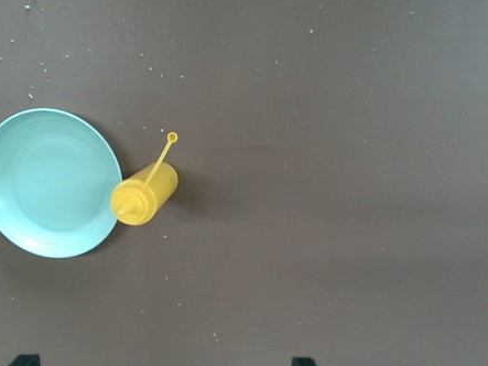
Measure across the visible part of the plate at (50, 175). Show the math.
Physical span ≈ 19.7 cm
Opposite edges: (39, 254), (58, 110)
Span in the image = √((58 - 39)² + (254 - 110)²) = 145 px
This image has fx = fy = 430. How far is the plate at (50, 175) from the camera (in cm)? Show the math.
Distance = focal length × physical span / span in the image = 430 × 19.7 / 145 = 58.4 cm
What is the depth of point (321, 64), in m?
0.510
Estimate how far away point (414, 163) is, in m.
0.525
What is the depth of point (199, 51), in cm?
52.0
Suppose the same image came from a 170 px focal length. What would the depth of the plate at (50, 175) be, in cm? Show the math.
Distance = focal length × physical span / span in the image = 170 × 19.7 / 145 = 23.1 cm
